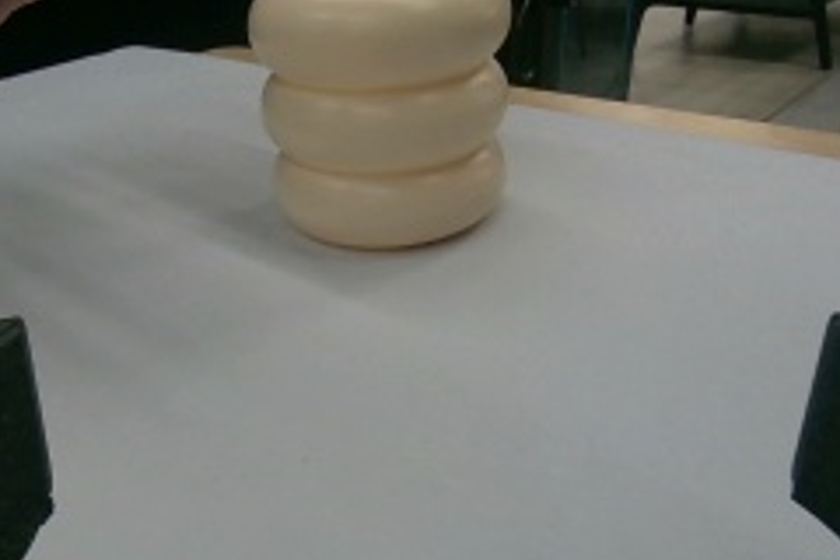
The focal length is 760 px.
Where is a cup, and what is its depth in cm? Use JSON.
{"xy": [383, 103], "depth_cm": 28.1}
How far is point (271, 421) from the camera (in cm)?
22.8
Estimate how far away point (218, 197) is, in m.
0.378
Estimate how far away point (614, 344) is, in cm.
24.9
